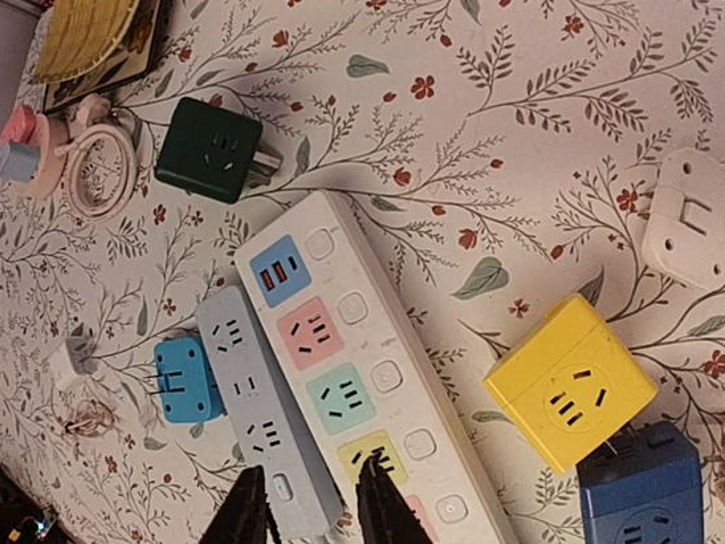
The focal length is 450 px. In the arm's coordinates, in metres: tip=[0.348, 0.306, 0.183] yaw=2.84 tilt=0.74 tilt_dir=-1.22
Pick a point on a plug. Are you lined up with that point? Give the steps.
Plug: at (211, 155)
Spot straight below the gripper: (459, 375)
Gap right in the picture ~ -0.130 m
Gap up in the picture ~ 0.136 m
Picture right, in the arm's axes = (cos(yaw), sin(yaw)) = (cos(2.84), sin(2.84)) = (-0.955, 0.297)
Picture up, in the arm's axes = (-sin(yaw), cos(yaw)) = (-0.297, -0.955)
Move = gap right * picture right + gap up * picture up = -0.130 * (-0.955, 0.297) + 0.136 * (-0.297, -0.955) = (0.084, -0.168) m
Target = tip + move = (0.348, 0.306) + (0.084, -0.168) = (0.432, 0.138) m
Distance to move = sqrt(0.084**2 + (-0.168)**2) = 0.188 m
Lined up (within 0.02 m)? 0.188 >= 0.02, so no
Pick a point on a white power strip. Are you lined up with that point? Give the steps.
White power strip: at (366, 388)
Spot straight below the gripper: (459, 375)
Gap right in the picture ~ -0.046 m
Gap up in the picture ~ -0.003 m
Picture right, in the arm's axes = (cos(yaw), sin(yaw)) = (cos(2.84), sin(2.84)) = (-0.955, 0.297)
Picture up, in the arm's axes = (-sin(yaw), cos(yaw)) = (-0.297, -0.955)
Move = gap right * picture right + gap up * picture up = -0.046 * (-0.955, 0.297) + (-0.003) * (-0.297, -0.955) = (0.045, -0.011) m
Target = tip + move = (0.348, 0.306) + (0.045, -0.011) = (0.393, 0.295) m
Distance to move = sqrt(0.045**2 + (-0.011)**2) = 0.046 m
Lined up (within 0.02 m)? 0.046 >= 0.02, so no
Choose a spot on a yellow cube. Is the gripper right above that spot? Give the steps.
Yellow cube: at (570, 385)
Spot straight below the gripper: (459, 375)
Gap right in the picture ~ 0.061 m
Gap up in the picture ~ 0.002 m
Picture right, in the arm's axes = (cos(yaw), sin(yaw)) = (cos(2.84), sin(2.84)) = (-0.955, 0.297)
Picture up, in the arm's axes = (-sin(yaw), cos(yaw)) = (-0.297, -0.955)
Move = gap right * picture right + gap up * picture up = 0.061 * (-0.955, 0.297) + 0.002 * (-0.297, -0.955) = (-0.059, 0.016) m
Target = tip + move = (0.348, 0.306) + (-0.059, 0.016) = (0.289, 0.322) m
Distance to move = sqrt((-0.059)**2 + 0.016**2) = 0.061 m
Lined up (within 0.02 m)? 0.061 >= 0.02, so no
